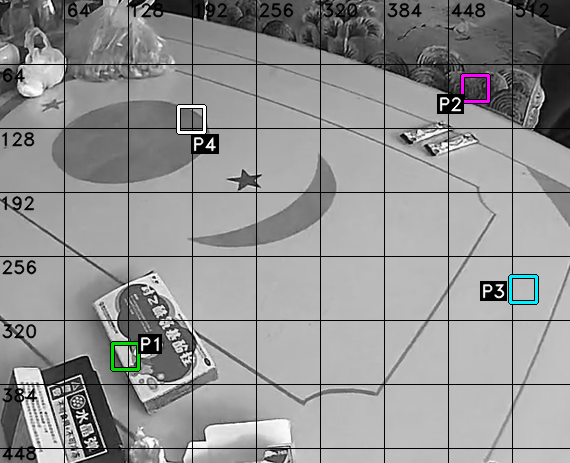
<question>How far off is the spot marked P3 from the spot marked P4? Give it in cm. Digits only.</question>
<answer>45.2</answer>
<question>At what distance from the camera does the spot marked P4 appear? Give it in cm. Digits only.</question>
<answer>67.8</answer>
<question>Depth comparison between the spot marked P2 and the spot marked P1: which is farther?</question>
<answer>spot marked P2</answer>
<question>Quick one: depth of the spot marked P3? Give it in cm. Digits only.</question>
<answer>47.8</answer>
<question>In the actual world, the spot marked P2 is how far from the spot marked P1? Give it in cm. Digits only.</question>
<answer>97.0</answer>
